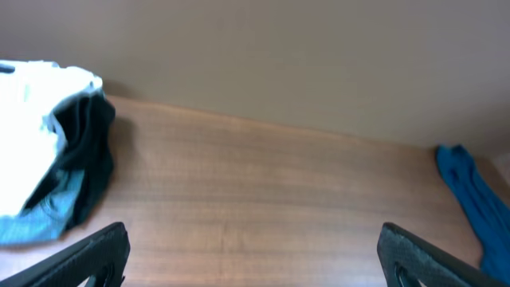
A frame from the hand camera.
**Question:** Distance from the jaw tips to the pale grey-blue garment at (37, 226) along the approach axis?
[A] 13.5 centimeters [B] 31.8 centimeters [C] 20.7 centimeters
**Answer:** [C]

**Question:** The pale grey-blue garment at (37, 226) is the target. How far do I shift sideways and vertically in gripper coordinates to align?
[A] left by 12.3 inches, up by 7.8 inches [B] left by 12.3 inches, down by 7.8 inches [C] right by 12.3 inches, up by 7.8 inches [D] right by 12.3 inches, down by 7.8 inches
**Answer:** [B]

